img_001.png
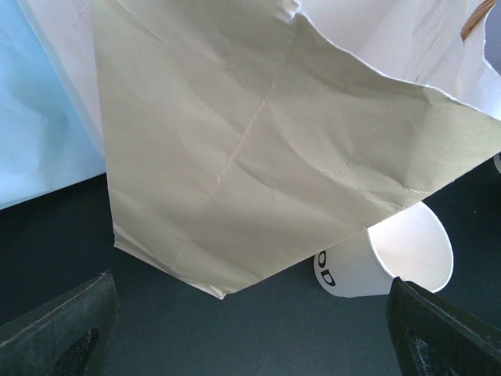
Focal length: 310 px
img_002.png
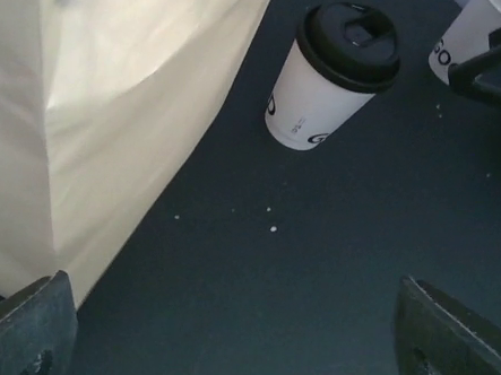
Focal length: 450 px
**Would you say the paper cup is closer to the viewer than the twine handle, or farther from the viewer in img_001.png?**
farther

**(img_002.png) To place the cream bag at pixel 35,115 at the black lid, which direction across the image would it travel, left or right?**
right

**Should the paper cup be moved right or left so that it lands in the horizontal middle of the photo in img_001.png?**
left

